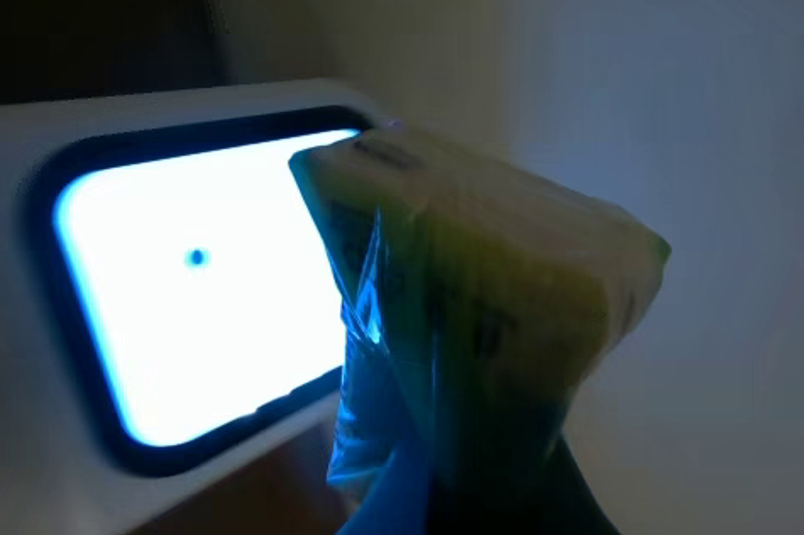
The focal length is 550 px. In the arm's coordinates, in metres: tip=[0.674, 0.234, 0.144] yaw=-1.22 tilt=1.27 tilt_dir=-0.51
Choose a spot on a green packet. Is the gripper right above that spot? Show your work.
Green packet: pixel (500, 270)
Going straight down, the gripper lands at: (179, 412)
Offset right in the image: about -0.030 m (measured in the arm's xy plane; from this camera angle, the point appears right of the landing spot)
Offset up in the image: about 0.023 m
Image right, in the arm's axes = (cos(yaw), sin(yaw)) = (cos(-1.22), sin(-1.22)) = (0.344, -0.939)
Image up, in the arm's axes = (-sin(yaw), cos(yaw)) = (0.939, 0.344)
Move = offset right * image right + offset up * image up = -0.030 * (0.344, -0.939) + 0.023 * (0.939, 0.344) = (0.011, 0.036) m
Target = tip + move = (0.674, 0.234) + (0.011, 0.036) = (0.685, 0.270) m
Distance to move = sqrt(0.011^2 + 0.036^2) = 0.038 m
Lined up (within 0.02 m)? 0.038 >= 0.02, so no
